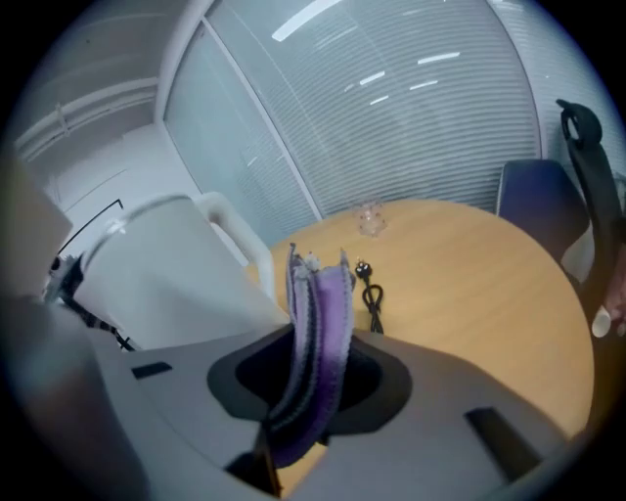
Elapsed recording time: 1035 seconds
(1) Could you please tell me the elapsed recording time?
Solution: The elapsed recording time is 1035 seconds.
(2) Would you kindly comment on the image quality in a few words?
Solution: Slightly soft, with fisheye distortion and dark corners.
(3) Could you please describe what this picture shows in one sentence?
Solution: A wide-angle view from a gripper shows a folded purple and grey fabric item held above a round wooden table, with a black cable and a small clear object on the table, a large pale container with a handle to the left, and a glass partition with blinds behind.
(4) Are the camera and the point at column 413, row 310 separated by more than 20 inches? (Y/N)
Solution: N
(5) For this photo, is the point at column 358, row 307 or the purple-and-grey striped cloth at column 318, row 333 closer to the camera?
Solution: The point at column 358, row 307 and the purple-and-grey striped cloth at column 318, row 333 differ in depth, and the closer of them is the purple-and-grey striped cloth at column 318, row 333.
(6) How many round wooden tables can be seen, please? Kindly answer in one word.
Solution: One
